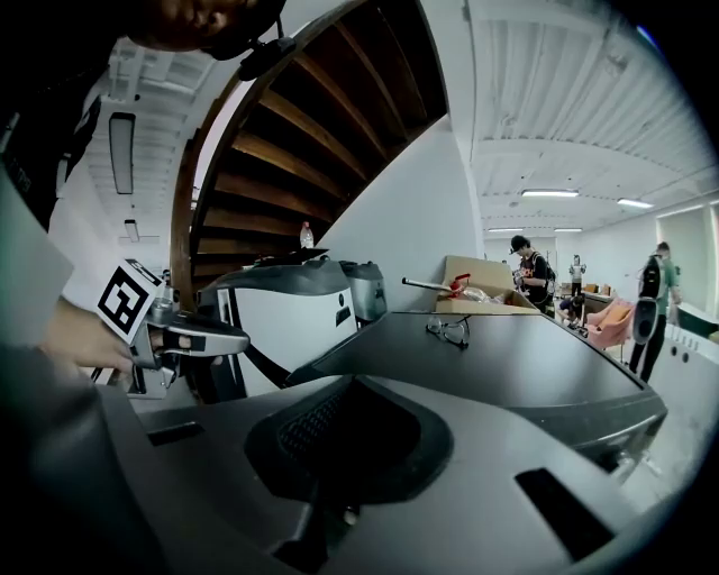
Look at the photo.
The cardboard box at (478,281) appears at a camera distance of 1.18 m.
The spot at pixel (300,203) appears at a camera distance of 1.34 m.
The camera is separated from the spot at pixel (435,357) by 0.30 m.
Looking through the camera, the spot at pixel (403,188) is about 1.42 m away.
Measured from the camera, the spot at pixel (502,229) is 4.37 m away.
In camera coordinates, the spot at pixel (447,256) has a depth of 1.38 m.
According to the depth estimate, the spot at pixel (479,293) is 0.80 m from the camera.
